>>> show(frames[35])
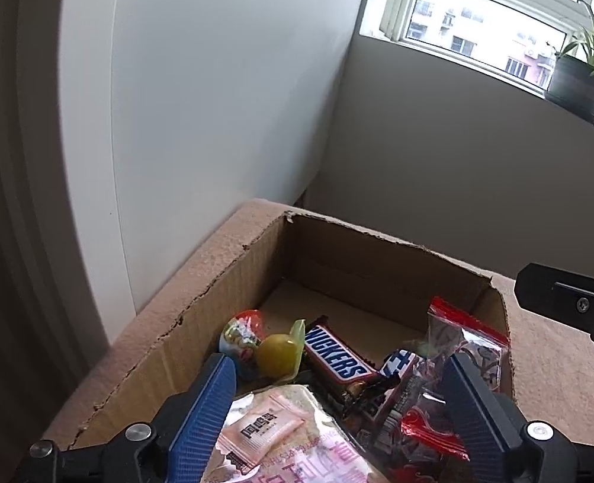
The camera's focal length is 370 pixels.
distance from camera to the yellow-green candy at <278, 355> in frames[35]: 18.8 centimetres
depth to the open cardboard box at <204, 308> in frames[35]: 18.4 centimetres
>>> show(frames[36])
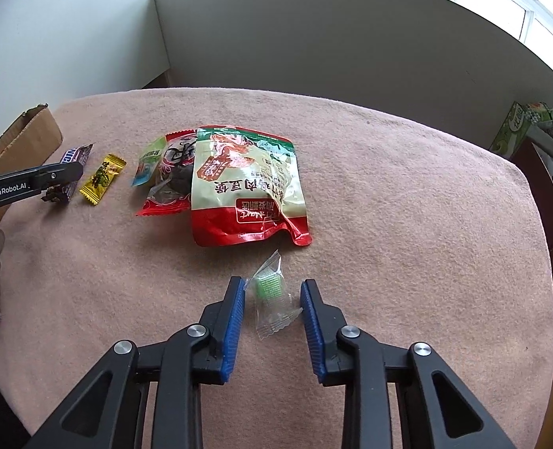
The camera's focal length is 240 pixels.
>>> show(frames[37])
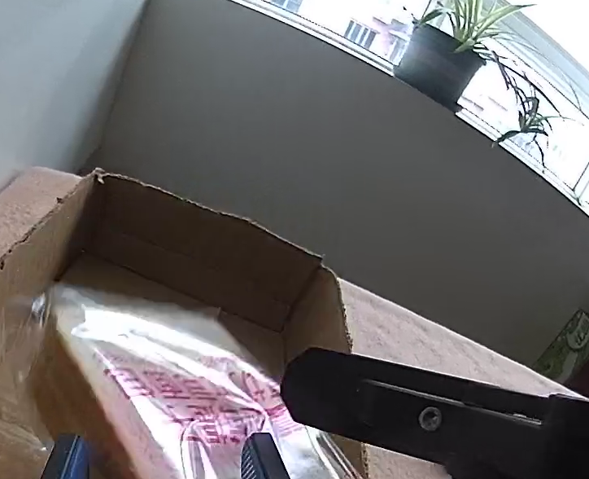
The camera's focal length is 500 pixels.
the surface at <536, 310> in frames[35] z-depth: 11.2 centimetres
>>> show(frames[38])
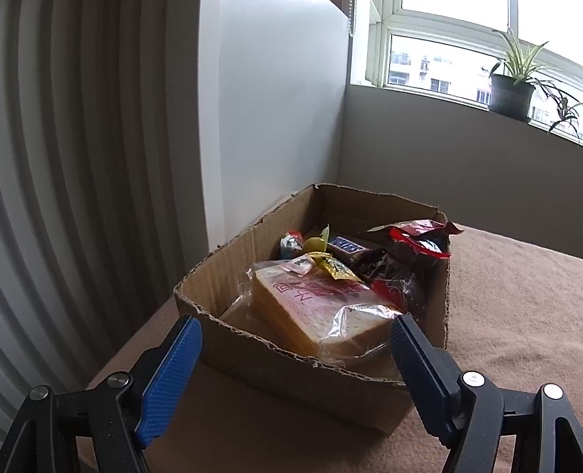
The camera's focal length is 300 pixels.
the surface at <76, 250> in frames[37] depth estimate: 29.2 centimetres
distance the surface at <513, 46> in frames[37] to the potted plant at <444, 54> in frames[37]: 94.5 centimetres
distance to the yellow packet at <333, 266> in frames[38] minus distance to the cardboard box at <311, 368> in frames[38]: 9.9 centimetres
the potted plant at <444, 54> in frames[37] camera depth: 80.1 centimetres
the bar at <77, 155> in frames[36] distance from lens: 17.7 centimetres
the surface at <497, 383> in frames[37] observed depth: 47.2 centimetres
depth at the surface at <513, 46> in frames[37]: 151.8 centimetres
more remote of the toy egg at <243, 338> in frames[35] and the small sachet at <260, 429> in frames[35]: the toy egg
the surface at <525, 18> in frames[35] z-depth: 102.0 centimetres
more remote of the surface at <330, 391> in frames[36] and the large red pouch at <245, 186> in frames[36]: the large red pouch at <245, 186> in frames[36]
